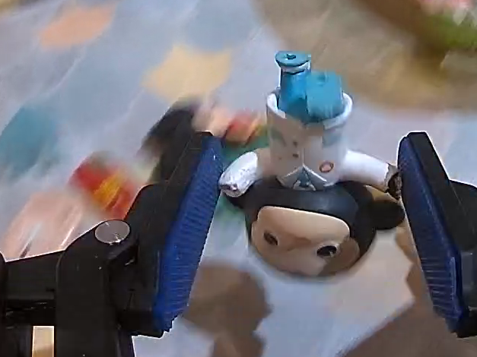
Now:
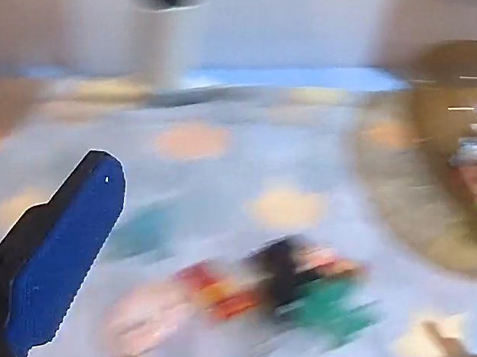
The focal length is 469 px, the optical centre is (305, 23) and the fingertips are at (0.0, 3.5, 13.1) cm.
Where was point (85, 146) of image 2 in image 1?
out of view
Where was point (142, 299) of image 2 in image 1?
[34, 214]
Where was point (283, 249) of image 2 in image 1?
[185, 120]
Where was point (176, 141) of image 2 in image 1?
[58, 32]
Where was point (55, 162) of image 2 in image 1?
out of view
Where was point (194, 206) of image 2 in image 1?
[80, 96]
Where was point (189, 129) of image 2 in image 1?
[72, 15]
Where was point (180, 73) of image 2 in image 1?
out of view
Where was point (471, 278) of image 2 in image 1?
[431, 111]
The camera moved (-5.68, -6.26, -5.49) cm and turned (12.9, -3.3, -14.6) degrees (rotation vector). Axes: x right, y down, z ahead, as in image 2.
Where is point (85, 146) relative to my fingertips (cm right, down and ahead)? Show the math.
Same point in image 1: out of view, so can't triangulate
Estimated depth ≈ 32.0 cm
Right of the camera ≈ -16.8 cm
Down from the camera ≈ 9.3 cm
Offset = (right, down, depth) - fingertips = (-16.8, 9.3, 32.0) - (0.0, 3.5, 13.1) = (-16.8, 5.8, 18.9) cm
Between the fingers? no
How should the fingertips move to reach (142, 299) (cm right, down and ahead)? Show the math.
Same point in image 1: (34, 214)
Lens distortion: too large to triangulate
Estimated depth ≈ 24.3 cm
Right of the camera ≈ -10.2 cm
Down from the camera ≈ 17.2 cm
Offset = (right, down, depth) - fingertips = (-10.2, 17.2, 24.3) - (0.0, 3.5, 13.1) = (-10.2, 13.7, 11.2) cm
Between the fingers? no
